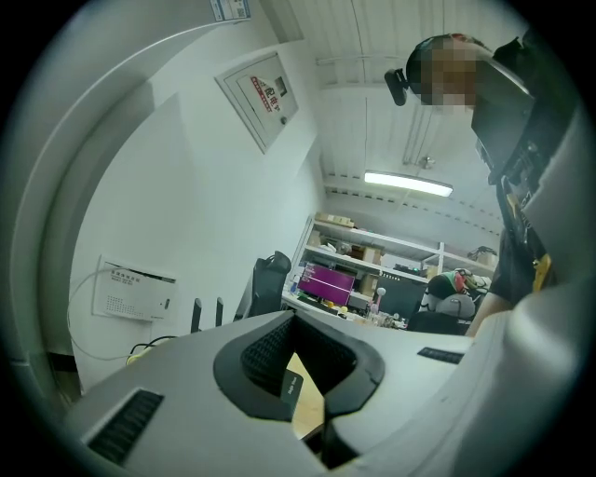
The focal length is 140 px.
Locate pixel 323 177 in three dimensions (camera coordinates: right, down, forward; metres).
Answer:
(0.494, -1.153, 2.474)

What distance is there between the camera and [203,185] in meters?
0.495

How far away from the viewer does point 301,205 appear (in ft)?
6.078

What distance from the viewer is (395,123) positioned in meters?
1.145

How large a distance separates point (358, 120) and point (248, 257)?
1933mm

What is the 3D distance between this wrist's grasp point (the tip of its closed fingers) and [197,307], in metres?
0.163

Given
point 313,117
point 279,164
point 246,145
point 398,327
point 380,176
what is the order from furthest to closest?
point 380,176 → point 313,117 → point 398,327 → point 279,164 → point 246,145

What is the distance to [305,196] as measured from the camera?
1.908m

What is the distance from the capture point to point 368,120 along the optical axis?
1.269 m

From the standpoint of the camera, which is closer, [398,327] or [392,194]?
[398,327]

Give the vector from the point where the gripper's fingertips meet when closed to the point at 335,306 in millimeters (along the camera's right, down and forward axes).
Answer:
(459, 759, 1466)

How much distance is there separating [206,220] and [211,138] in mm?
349

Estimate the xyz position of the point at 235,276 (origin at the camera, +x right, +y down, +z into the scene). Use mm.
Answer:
(-375, 225, 795)

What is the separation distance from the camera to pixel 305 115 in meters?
0.971

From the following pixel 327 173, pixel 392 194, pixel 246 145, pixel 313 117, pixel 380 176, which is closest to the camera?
pixel 246 145

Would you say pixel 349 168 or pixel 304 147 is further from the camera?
pixel 349 168

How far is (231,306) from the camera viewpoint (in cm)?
81.3

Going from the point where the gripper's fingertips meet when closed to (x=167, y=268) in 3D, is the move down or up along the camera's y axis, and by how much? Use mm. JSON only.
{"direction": "down", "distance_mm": 63}

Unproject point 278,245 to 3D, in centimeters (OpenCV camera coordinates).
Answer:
(-20.7, 7.3, 158.4)

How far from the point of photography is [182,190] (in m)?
0.422

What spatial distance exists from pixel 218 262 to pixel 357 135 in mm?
2100

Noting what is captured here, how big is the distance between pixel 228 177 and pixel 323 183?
2.176 metres

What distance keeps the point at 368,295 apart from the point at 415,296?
61.7cm

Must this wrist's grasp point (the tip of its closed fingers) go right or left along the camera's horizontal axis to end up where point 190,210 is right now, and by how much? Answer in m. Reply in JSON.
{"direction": "left", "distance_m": 0.432}

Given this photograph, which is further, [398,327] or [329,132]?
[329,132]

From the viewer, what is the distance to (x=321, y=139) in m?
1.782

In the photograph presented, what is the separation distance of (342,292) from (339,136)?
202.2cm
